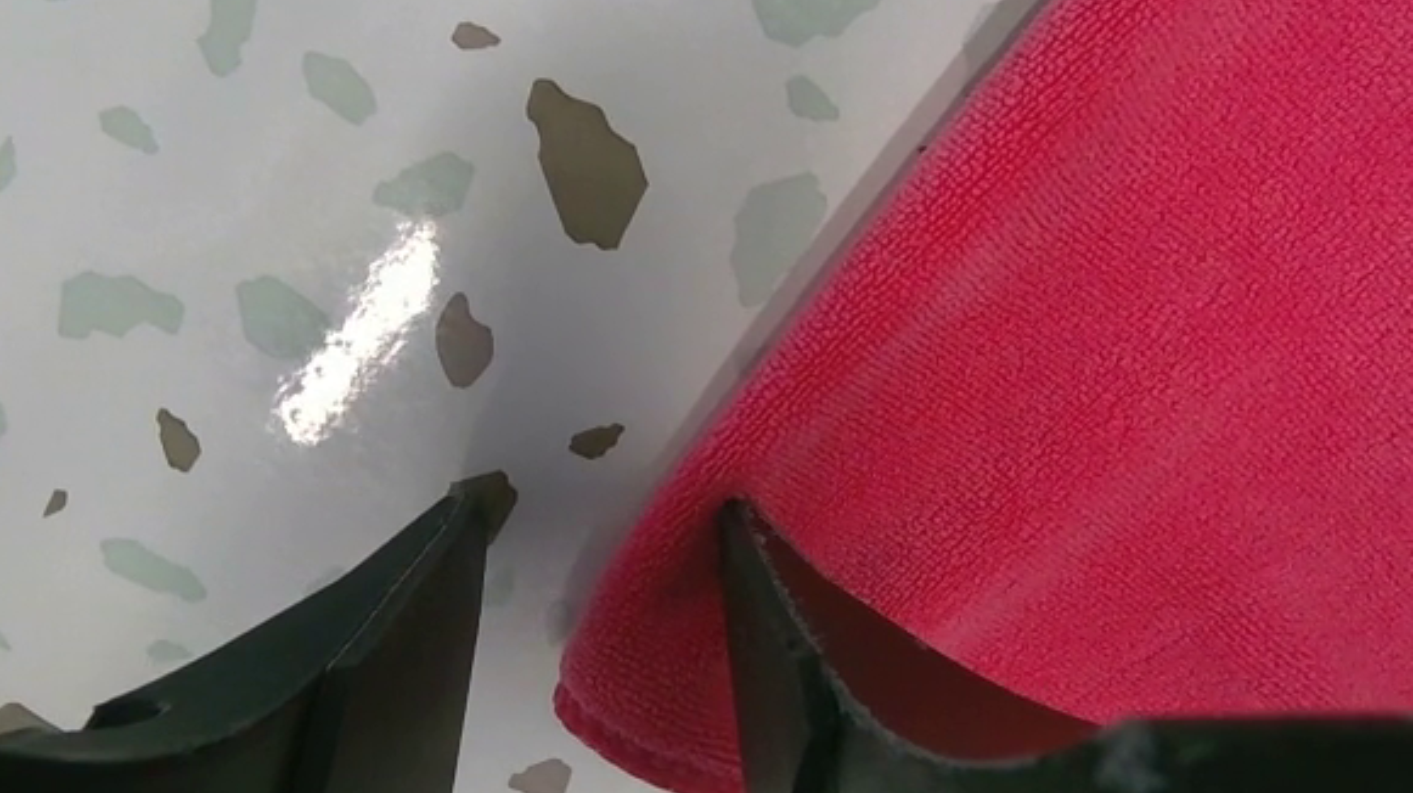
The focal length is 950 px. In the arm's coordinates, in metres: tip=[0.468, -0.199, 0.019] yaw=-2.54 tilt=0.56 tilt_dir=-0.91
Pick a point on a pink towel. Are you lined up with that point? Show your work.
Pink towel: at (1081, 422)
Spot straight below the gripper: (599, 504)
Offset right in the image ≈ 0.073 m
Offset up in the image ≈ 0.015 m
Image right, in the arm's axes = (cos(yaw), sin(yaw)) = (cos(-2.54), sin(-2.54)) = (-0.824, -0.566)
Image up, in the arm's axes = (-sin(yaw), cos(yaw)) = (0.566, -0.824)
Move = offset right × image right + offset up × image up = 0.073 × (-0.824, -0.566) + 0.015 × (0.566, -0.824) = (-0.052, -0.054) m
New position = tip + move = (0.468, -0.199) + (-0.052, -0.054) = (0.416, -0.253) m
Length of the move = √((-0.052)² + (-0.054)²) = 0.075 m
Lined up (within 0.02 m)? 0.075 ≥ 0.02, so no
